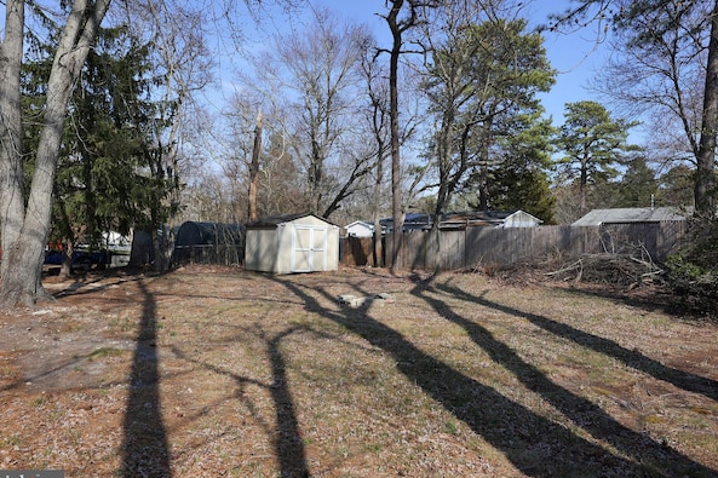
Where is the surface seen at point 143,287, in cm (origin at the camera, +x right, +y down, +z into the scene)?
(-531, 120, 1183)

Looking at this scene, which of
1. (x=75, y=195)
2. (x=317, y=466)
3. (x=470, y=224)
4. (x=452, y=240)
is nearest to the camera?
(x=317, y=466)

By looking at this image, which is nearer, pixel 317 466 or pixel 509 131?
pixel 317 466

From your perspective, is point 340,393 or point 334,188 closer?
point 340,393

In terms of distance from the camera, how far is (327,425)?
3.83 metres

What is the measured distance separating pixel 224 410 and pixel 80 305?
596 centimetres

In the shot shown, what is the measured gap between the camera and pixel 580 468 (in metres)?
3.26

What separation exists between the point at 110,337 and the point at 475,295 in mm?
8093

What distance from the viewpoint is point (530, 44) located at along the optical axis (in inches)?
845

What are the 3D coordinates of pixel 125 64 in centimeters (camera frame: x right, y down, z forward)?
(-673, -503, 1383)

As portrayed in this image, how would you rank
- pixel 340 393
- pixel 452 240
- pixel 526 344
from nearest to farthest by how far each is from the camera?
pixel 340 393 → pixel 526 344 → pixel 452 240

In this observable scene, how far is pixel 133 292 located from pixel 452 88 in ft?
43.3

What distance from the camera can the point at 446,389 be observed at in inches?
189

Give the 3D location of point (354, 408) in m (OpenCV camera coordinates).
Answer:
(-0.04, 1.50, 4.21)

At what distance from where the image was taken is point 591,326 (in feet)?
25.9

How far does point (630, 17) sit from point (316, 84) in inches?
777

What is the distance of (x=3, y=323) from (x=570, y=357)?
7.85 m

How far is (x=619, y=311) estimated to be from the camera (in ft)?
30.6

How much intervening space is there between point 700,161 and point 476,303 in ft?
20.7

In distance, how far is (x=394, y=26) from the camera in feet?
56.6

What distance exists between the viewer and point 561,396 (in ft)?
15.2

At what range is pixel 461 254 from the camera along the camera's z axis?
1824 centimetres
